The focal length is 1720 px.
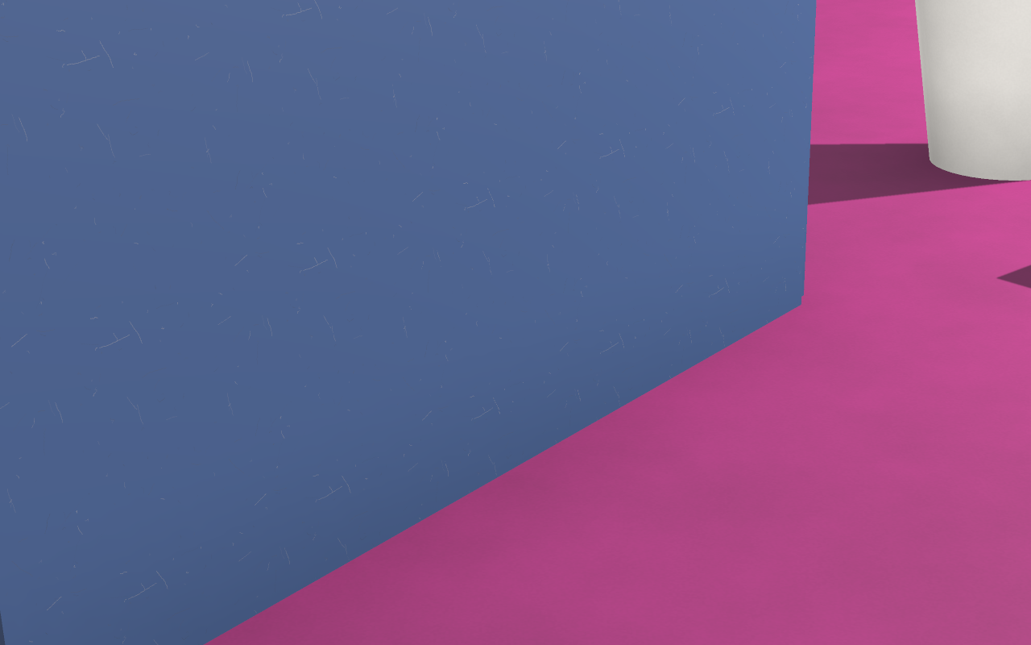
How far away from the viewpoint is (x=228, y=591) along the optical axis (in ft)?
1.151

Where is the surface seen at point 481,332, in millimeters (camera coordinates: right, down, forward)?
(-8, 2, 400)

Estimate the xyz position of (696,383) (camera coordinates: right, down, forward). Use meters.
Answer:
(0.049, 0.017, 0.469)

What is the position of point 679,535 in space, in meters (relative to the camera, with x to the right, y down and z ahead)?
(0.037, 0.048, 0.388)

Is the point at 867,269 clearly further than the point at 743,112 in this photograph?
Yes

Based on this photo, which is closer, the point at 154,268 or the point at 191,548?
the point at 154,268

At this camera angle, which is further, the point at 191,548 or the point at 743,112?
the point at 743,112

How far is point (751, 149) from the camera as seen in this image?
48.1 centimetres

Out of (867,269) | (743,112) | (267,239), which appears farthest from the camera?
(867,269)

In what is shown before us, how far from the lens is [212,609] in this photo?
0.348 metres

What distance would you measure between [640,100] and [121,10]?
167 mm

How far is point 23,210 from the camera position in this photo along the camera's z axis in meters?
0.291

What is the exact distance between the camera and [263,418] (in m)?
0.348

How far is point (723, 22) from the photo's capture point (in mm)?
455

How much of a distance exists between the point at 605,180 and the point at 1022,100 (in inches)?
10.32

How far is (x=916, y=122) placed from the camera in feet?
2.378

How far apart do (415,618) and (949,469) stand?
142 mm

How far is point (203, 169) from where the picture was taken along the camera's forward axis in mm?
322

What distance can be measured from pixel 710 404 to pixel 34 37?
0.741 ft

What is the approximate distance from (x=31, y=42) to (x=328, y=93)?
0.072 metres

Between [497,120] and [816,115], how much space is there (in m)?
0.379

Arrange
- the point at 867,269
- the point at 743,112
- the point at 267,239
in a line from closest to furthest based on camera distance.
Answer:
the point at 267,239, the point at 743,112, the point at 867,269

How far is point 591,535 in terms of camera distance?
1.275 ft
